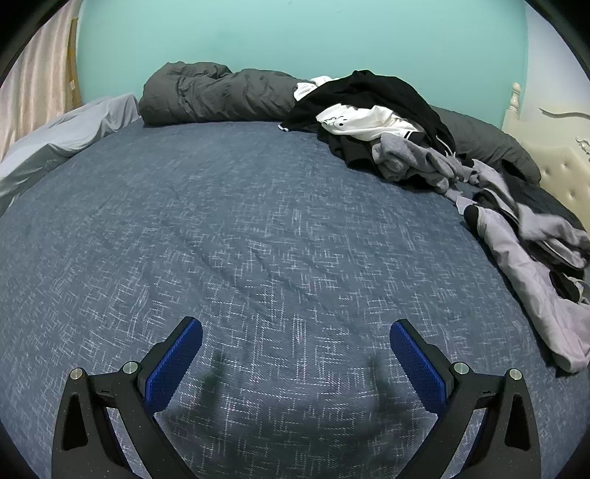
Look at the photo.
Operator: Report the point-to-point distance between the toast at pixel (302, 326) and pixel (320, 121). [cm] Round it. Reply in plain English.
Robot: I'd need a view that shows the toast, and this one doesn't.
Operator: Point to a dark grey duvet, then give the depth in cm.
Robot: (214, 96), 55 centimetres
